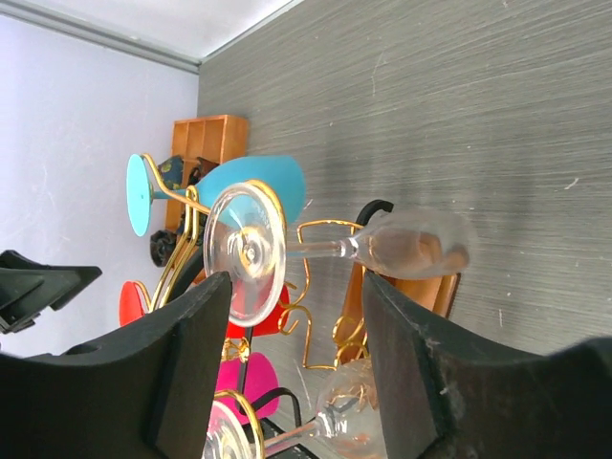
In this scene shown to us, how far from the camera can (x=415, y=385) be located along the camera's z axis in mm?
81

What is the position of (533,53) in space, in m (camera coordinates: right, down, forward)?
(0.214, -0.166, 0.342)

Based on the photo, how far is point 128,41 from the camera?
0.82 m

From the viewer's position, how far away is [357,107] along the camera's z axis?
507 mm

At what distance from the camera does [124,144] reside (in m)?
0.85

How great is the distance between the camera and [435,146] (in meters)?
0.42

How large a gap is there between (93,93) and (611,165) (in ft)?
2.94

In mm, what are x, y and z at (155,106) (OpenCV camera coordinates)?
(-346, -302, 888)

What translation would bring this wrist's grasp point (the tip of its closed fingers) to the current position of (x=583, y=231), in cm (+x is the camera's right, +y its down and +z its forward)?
(23.8, -1.9, 16.1)

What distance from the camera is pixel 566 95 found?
322 millimetres

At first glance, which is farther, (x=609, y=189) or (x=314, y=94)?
(x=314, y=94)

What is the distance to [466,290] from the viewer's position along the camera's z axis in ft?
1.27

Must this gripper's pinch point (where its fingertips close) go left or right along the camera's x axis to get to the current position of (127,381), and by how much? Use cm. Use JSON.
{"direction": "left", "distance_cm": 2.6}

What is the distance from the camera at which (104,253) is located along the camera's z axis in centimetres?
84.7

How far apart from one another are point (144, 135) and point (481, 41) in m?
0.74

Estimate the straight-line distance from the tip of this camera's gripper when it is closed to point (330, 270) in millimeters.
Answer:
394

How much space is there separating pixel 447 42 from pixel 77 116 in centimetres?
73.9

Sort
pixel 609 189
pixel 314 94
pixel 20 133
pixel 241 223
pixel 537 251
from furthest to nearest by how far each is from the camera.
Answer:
pixel 20 133
pixel 314 94
pixel 537 251
pixel 609 189
pixel 241 223

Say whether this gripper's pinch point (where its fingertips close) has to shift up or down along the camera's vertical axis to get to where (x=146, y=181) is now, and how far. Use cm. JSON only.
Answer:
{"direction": "up", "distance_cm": 6.3}

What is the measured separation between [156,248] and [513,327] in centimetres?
76.4

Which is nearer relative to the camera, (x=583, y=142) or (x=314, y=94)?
(x=583, y=142)

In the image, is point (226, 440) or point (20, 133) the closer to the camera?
point (226, 440)

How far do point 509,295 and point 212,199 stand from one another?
0.984 ft

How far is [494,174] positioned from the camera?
0.37 metres

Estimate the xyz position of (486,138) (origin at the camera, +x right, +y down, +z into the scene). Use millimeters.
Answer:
(186, -96, 374)

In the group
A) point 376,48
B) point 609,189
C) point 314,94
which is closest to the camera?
point 609,189

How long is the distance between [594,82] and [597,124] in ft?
0.12
